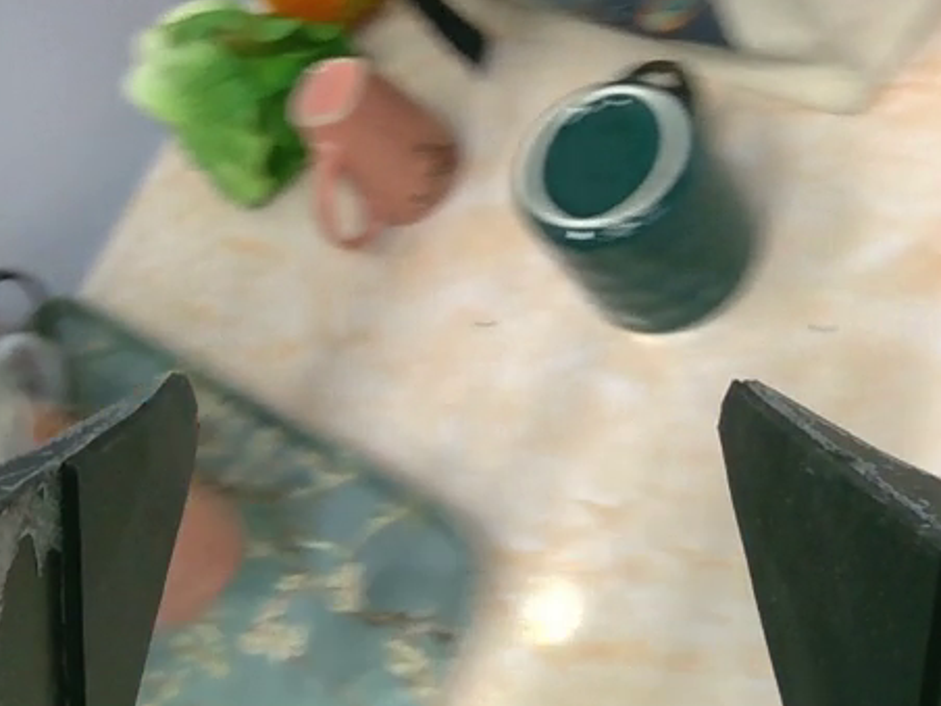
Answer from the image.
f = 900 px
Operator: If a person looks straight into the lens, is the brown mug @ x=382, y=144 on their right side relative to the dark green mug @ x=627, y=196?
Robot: yes
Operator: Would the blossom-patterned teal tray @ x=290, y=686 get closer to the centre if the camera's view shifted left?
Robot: yes
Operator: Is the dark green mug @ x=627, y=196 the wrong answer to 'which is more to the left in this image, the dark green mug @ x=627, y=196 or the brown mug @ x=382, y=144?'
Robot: yes
